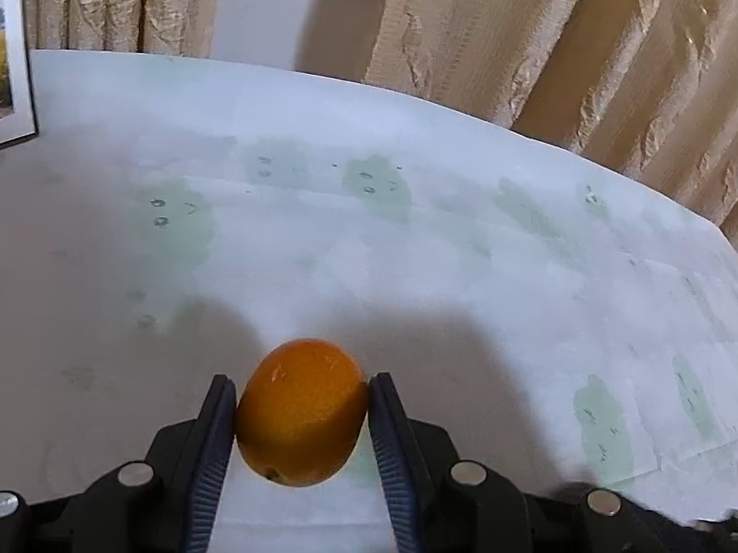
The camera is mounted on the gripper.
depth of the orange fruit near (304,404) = 11.1 cm
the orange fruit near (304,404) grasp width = 3.3 cm
